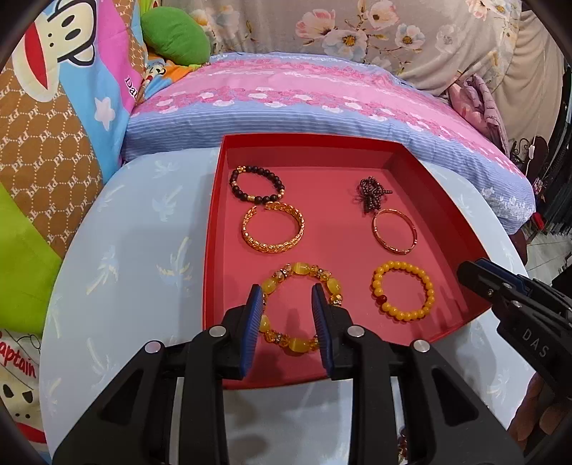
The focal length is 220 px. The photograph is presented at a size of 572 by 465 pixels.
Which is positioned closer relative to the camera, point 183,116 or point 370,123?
point 183,116

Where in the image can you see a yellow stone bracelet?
[296,271]

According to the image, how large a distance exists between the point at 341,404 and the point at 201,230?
0.192 meters

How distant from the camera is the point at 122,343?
0.123 metres

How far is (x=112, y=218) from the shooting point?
0.202m

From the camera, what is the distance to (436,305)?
0.164 metres

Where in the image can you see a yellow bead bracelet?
(404,290)

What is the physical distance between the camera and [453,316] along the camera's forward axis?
0.511ft

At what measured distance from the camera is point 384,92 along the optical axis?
1.841 feet

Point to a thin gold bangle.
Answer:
[395, 230]

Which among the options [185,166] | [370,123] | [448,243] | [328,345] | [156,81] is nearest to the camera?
[328,345]

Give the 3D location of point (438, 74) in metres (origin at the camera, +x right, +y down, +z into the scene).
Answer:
(0.797, -0.823, 0.708)

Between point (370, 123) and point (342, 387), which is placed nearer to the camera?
point (342, 387)

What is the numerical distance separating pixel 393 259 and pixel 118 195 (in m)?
0.339

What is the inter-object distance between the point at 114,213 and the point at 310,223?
235 mm

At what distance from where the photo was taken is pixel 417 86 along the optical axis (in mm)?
819

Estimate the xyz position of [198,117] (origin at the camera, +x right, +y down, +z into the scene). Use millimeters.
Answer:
(-144, -190, 309)

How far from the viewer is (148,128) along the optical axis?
302mm

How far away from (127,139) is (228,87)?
243 millimetres

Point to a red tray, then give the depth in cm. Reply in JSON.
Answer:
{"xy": [311, 142], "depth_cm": 25.3}

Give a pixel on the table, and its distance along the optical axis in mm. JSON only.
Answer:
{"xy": [136, 258], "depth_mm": 175}

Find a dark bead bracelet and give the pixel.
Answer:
[256, 186]

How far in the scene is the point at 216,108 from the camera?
0.317 meters
